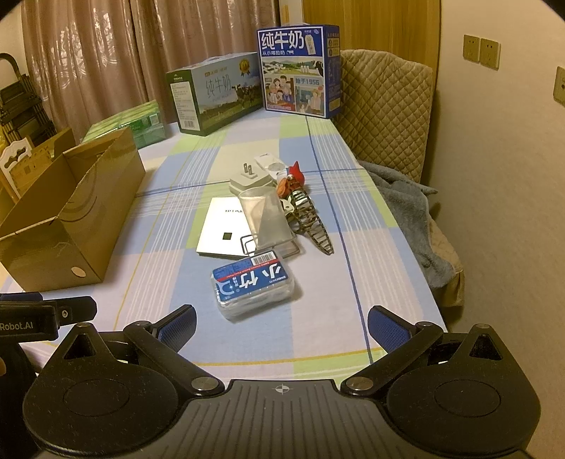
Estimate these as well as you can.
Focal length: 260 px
| pixel (148, 337) camera distance | 0.08 m |
| the grey towel at (406, 212) or pixel (87, 220) farther away | the grey towel at (406, 212) |
| quilted chair pixel | (385, 106) |
